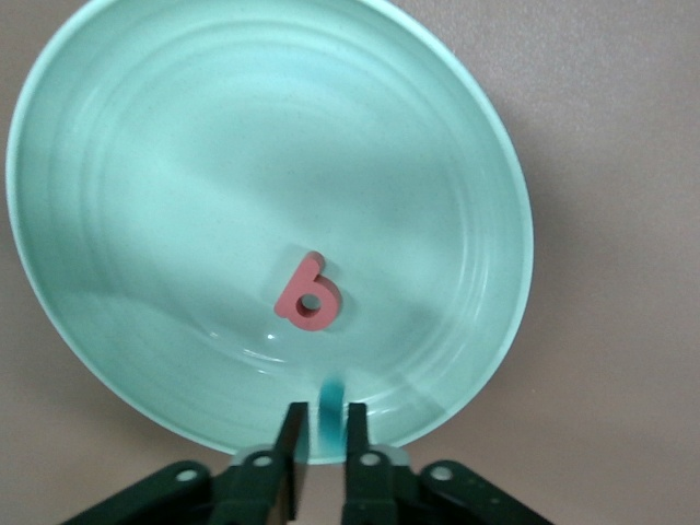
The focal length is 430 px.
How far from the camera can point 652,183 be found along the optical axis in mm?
156

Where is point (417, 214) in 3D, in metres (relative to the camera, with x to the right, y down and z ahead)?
(0.025, -0.021, 0.167)

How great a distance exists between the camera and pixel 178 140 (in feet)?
0.545

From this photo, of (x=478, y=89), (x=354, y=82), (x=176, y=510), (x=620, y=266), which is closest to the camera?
(x=176, y=510)

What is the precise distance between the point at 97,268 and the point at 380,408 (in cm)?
14.2

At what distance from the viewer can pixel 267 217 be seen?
176 mm

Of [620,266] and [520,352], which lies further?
[520,352]

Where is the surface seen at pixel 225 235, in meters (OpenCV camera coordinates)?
(-0.055, -0.014, 0.182)

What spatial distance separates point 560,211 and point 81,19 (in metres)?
0.176

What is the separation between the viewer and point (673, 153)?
0.151 metres

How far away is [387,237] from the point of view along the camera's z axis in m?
0.173

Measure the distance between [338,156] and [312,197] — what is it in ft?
0.064

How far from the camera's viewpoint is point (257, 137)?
162 mm

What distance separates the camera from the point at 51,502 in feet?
0.918

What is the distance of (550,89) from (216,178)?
5.11 inches

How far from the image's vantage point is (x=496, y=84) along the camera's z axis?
0.488 feet

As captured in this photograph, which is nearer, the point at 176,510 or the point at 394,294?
the point at 176,510
